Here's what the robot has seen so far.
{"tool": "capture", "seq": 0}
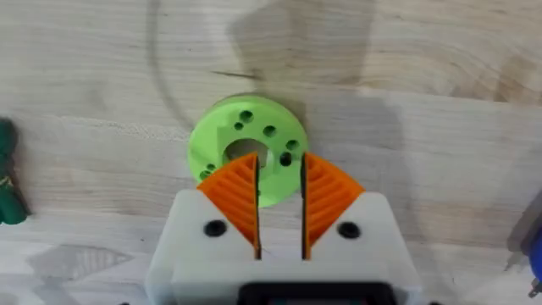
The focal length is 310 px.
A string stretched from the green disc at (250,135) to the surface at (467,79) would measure 15.5 cm.
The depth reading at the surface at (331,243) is 11.3 cm.
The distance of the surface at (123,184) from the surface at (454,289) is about 33.4 cm.
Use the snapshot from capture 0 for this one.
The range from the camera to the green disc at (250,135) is 21.5 cm.
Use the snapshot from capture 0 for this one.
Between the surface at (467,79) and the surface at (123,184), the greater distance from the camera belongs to the surface at (123,184).
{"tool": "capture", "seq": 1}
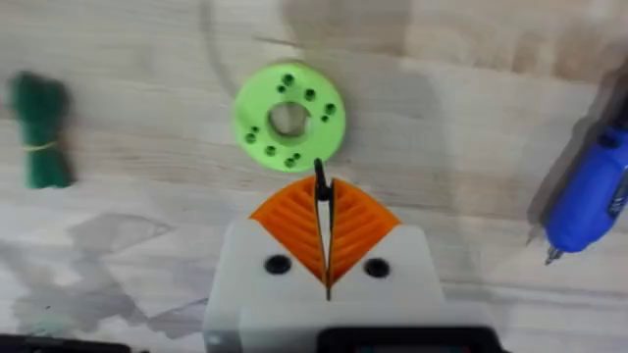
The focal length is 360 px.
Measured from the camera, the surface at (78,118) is 30.0 cm away.
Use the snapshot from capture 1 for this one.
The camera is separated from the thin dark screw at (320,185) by 18.6 cm.
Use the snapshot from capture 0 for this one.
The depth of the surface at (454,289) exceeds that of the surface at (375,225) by 19.1 cm.
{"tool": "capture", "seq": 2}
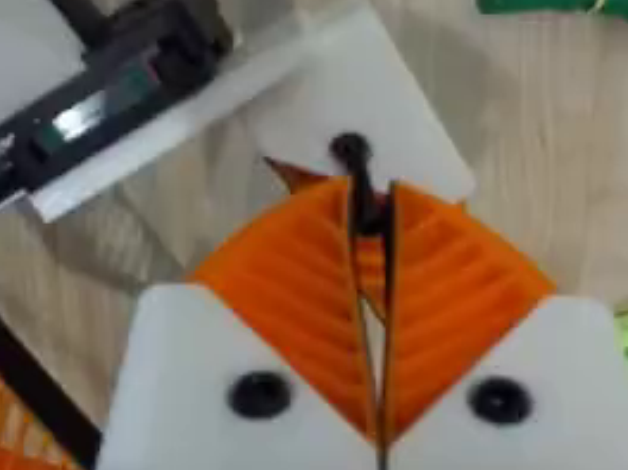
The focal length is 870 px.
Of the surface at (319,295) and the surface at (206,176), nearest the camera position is the surface at (319,295).
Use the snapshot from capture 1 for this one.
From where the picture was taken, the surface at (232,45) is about 27.2 cm away.
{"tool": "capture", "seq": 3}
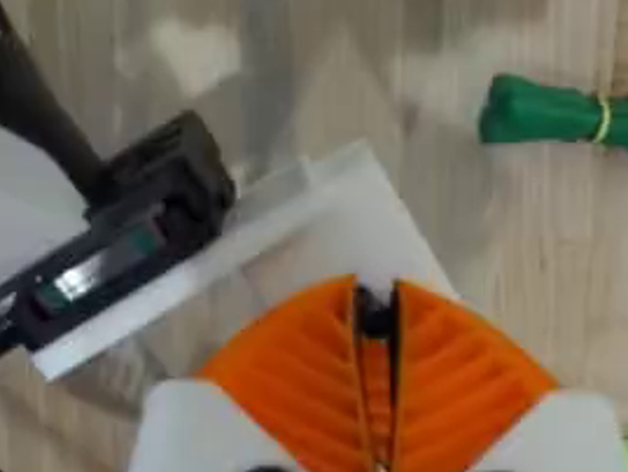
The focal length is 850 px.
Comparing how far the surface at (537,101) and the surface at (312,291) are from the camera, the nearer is the surface at (312,291).
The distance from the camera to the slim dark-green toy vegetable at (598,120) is 34.9 cm.
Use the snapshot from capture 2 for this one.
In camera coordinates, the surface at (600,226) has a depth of 41.2 cm.
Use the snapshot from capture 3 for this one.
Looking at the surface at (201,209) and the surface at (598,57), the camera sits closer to the surface at (201,209).
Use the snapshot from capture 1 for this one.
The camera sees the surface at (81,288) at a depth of 39.8 cm.
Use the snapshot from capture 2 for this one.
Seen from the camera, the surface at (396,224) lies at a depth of 18.0 cm.
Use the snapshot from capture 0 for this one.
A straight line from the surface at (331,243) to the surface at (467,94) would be 17.4 cm long.
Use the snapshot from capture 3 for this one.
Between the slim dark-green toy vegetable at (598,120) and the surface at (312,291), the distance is 20.3 cm.
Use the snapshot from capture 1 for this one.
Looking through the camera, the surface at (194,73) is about 28.2 cm away.
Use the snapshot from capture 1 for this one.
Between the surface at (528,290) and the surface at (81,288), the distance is 50.0 cm.
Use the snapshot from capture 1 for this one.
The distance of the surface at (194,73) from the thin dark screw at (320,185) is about 16.1 cm.
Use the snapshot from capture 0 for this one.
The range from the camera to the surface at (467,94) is 22.0 cm.
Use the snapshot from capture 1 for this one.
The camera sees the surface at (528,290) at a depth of 40.4 cm.
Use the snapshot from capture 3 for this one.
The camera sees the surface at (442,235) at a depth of 38.6 cm.
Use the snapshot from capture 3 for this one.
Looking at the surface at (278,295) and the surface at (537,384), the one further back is the surface at (278,295).
